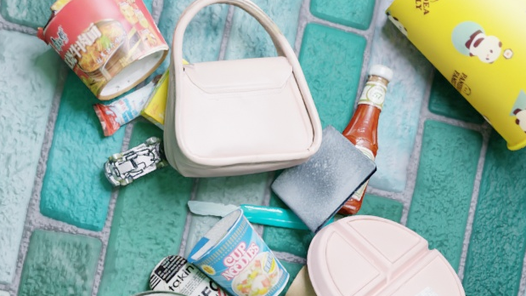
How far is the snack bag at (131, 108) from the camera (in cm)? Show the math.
Edges: (93, 108), (168, 73)
True size ≈ 10.9 cm
Size in pixels = √((168 − 93)² + (108 − 73)²) = 83 px
Focal length ≈ 780 px
Distance from the camera = focal length × true size / size in pixels = 780 × 10.9 / 83 = 102.4 cm
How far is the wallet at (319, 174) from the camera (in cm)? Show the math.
Edges: (354, 145), (291, 210)
True size ≈ 12.1 cm
Size in pixels = √((354 − 291)² + (210 − 145)²) = 91 px
Distance from the camera = focal length × true size / size in pixels = 780 × 12.1 / 91 = 103.7 cm
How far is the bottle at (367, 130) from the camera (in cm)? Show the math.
Edges: (375, 64), (346, 215)
True size ≈ 21.1 cm
Size in pixels = √((375 − 346)² + (215 − 64)²) = 154 px
Distance from the camera = focal length × true size / size in pixels = 780 × 21.1 / 154 = 106.9 cm
